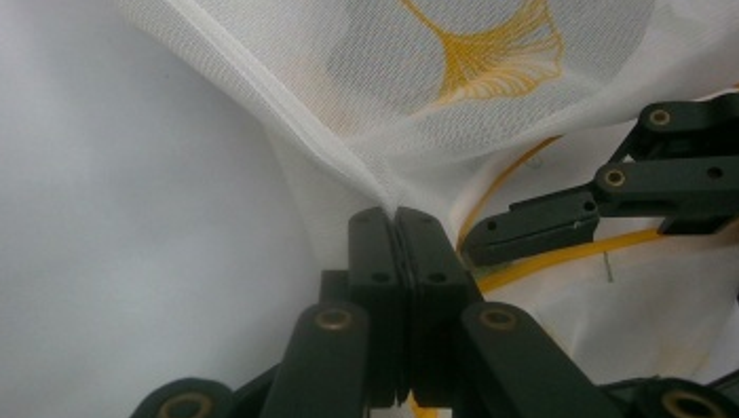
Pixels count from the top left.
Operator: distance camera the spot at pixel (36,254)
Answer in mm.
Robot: About 123 mm from the camera.
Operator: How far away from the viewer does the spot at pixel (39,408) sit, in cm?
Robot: Looks like 11.7 cm.
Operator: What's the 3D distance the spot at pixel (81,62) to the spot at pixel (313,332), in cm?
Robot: 12.4 cm or so.
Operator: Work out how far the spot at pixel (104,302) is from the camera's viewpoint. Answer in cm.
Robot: The spot at pixel (104,302) sits about 12.8 cm away.
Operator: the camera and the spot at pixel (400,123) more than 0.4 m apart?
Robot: no
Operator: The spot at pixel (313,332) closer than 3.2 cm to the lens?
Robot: no
